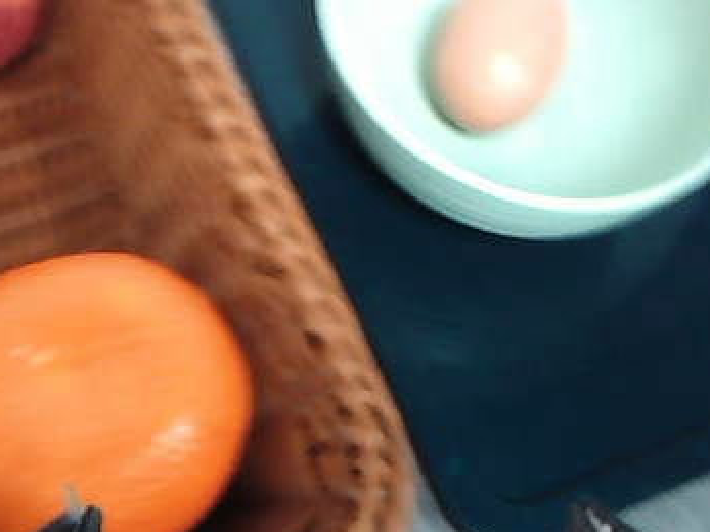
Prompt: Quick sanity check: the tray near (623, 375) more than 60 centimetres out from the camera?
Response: No

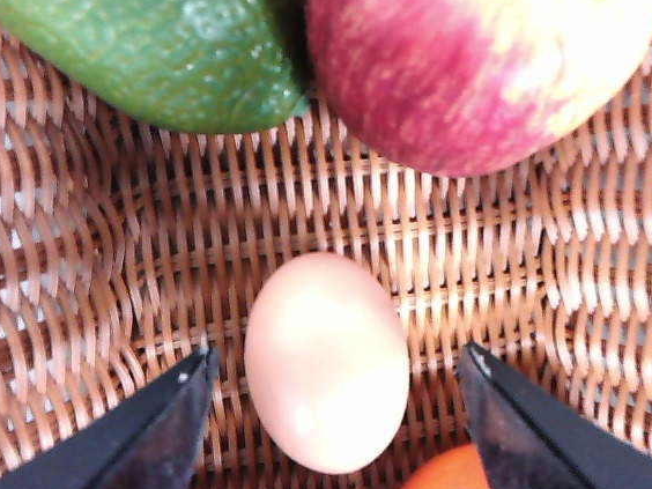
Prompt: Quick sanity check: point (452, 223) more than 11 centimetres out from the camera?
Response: Yes

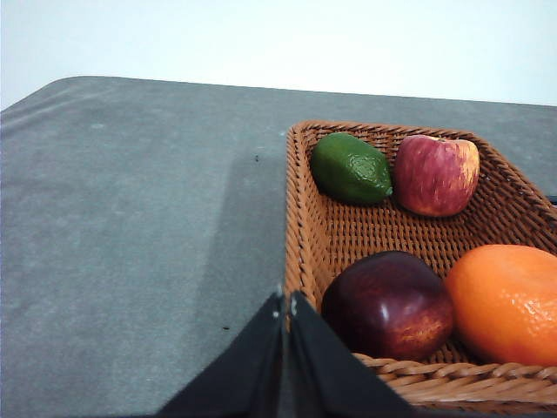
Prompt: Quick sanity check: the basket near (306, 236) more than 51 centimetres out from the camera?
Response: No

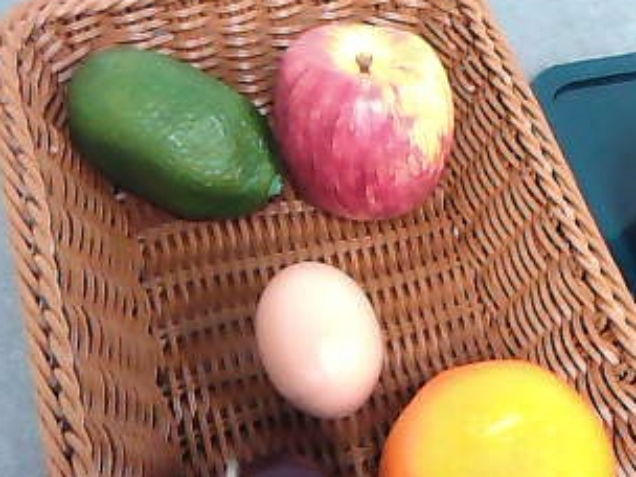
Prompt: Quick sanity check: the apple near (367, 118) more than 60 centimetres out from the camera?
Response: No

